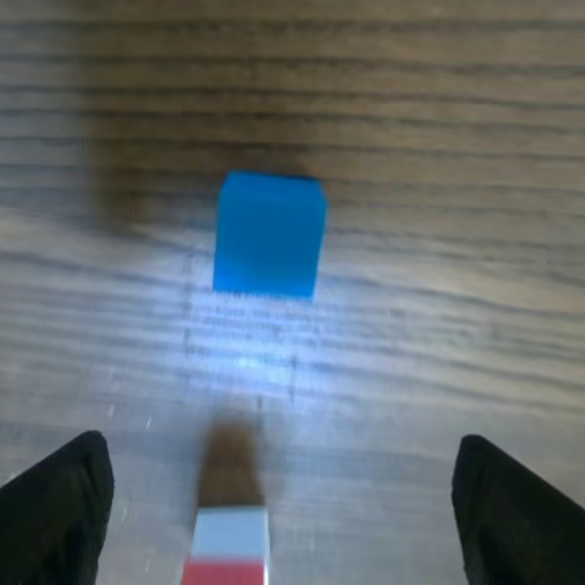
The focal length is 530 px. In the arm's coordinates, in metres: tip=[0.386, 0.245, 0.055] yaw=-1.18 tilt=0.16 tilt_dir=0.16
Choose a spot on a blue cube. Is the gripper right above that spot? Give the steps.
Blue cube: at (268, 233)
Spot straight below the gripper: (279, 317)
Offset right in the picture ≈ -0.004 m
Offset up in the picture ≈ 0.033 m
Picture right, in the arm's axes = (cos(yaw), sin(yaw)) = (cos(-1.18), sin(-1.18)) = (0.381, -0.925)
Picture up, in the arm's axes = (-sin(yaw), cos(yaw)) = (0.925, 0.381)
Move = offset right × picture right + offset up × picture up = -0.004 × (0.381, -0.925) + 0.033 × (0.925, 0.381) = (0.029, 0.016) m
Target = tip + move = (0.386, 0.245) + (0.029, 0.016) = (0.415, 0.261) m
Distance to move = √(0.029² + 0.016²) = 0.033 m
Lined up (within 0.02 m)? 0.033 ≥ 0.02, so no
